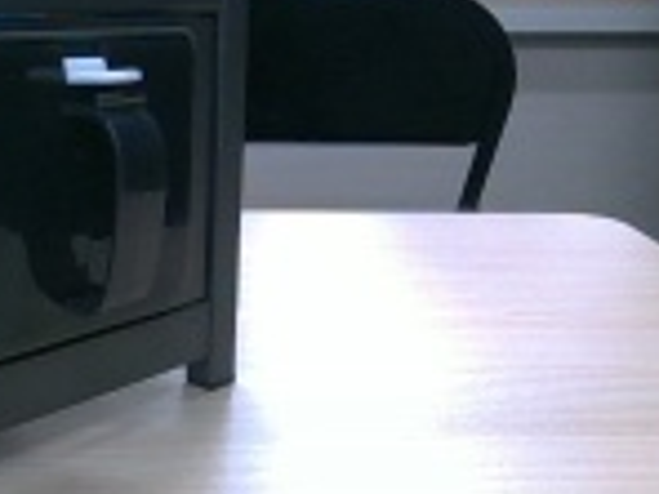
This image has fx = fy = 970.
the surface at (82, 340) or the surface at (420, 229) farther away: the surface at (420, 229)
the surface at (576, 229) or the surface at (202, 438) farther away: the surface at (576, 229)
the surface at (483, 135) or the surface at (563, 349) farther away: the surface at (483, 135)
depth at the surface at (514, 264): 0.37 metres
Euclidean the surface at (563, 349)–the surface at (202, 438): 0.12 metres
